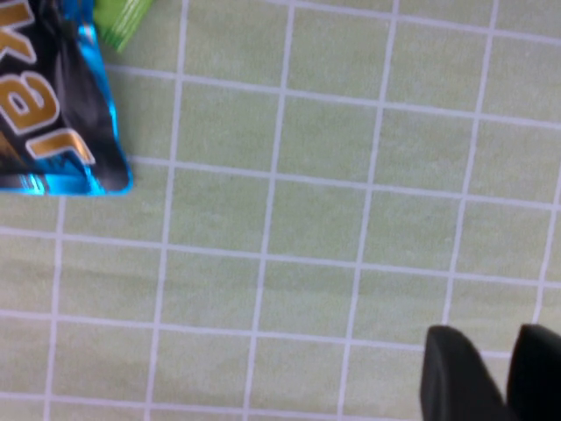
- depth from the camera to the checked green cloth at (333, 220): 263 mm
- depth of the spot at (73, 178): 242 mm
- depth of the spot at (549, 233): 276 mm
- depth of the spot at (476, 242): 272 mm
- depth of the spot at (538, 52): 263 mm
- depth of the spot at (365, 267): 268 mm
